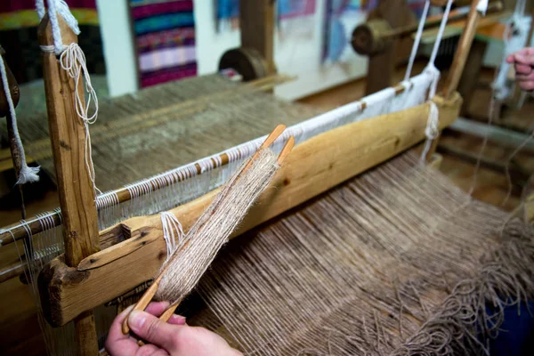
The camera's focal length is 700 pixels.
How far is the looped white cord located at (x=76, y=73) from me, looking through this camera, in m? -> 1.014 m
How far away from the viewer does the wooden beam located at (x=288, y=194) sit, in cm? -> 150.2 cm
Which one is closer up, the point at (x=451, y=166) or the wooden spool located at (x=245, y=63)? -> The wooden spool located at (x=245, y=63)
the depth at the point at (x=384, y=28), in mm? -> 2501 mm
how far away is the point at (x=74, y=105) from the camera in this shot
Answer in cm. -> 103.1 cm
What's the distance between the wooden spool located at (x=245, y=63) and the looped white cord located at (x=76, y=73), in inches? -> 55.1 in
